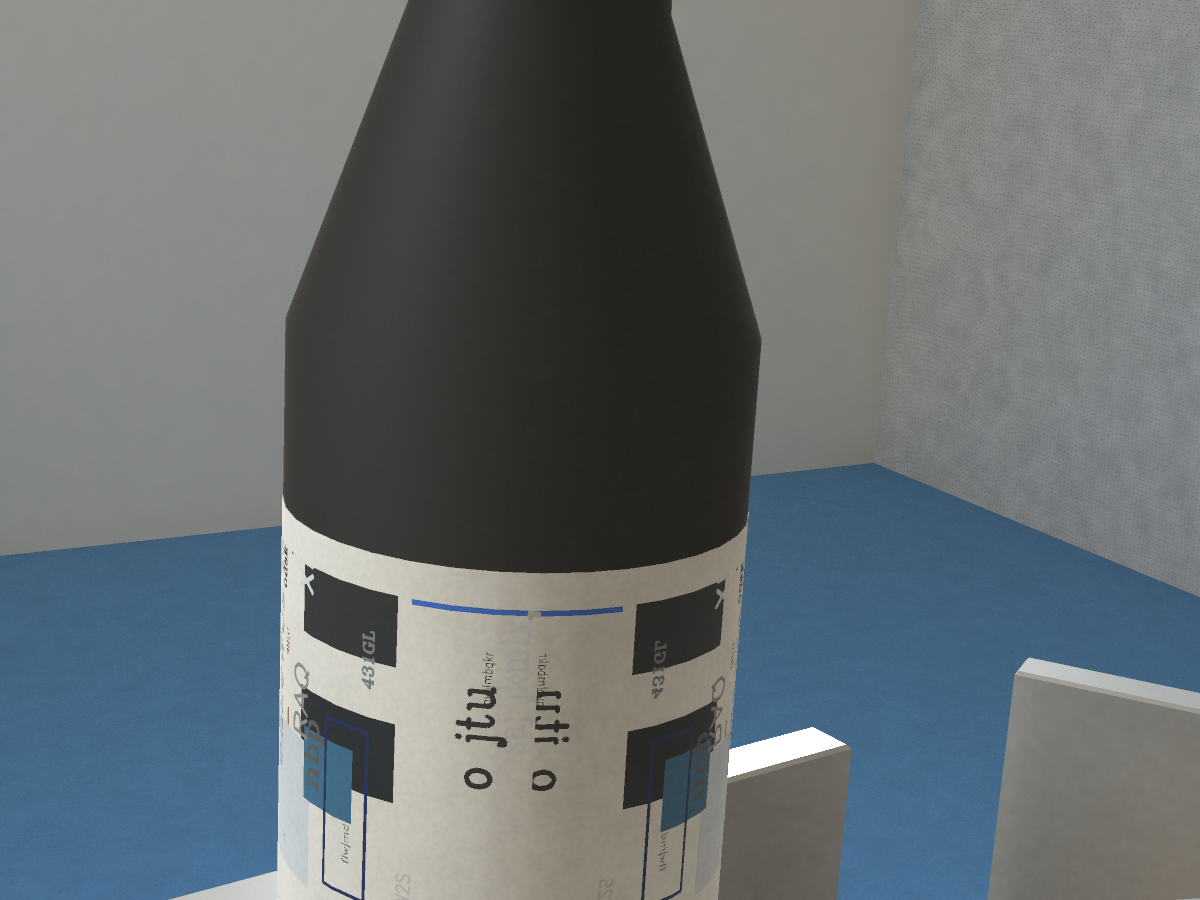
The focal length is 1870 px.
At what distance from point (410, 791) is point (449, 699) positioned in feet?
0.044

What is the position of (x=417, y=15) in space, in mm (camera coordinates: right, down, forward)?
(-21, -51, 219)

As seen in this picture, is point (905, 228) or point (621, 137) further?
point (905, 228)

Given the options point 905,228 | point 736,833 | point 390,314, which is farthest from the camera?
point 905,228

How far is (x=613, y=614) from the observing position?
0.718 feet

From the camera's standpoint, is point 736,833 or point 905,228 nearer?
point 736,833

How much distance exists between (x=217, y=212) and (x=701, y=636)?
3601 millimetres

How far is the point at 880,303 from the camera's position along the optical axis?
461.3 centimetres

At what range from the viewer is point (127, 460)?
374.7 centimetres

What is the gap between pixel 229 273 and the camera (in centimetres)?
375.6

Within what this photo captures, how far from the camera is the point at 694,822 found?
9.32 inches

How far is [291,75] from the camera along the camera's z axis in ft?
12.196

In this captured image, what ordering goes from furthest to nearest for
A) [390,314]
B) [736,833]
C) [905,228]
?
[905,228] > [736,833] > [390,314]

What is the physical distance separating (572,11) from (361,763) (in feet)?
0.302

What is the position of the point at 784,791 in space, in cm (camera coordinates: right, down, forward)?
(4.4, 8.2, 44.9)

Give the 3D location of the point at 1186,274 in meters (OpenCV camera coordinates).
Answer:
(1.189, -0.356, 3.798)

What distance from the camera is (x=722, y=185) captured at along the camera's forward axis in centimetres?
429.3

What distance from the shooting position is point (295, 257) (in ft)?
12.525

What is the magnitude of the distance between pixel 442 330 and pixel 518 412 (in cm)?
1.3

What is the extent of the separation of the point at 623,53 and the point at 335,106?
3.662 meters

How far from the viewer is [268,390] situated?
3.861m

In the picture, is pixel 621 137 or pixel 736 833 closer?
pixel 621 137

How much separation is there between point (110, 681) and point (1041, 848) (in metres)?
2.744
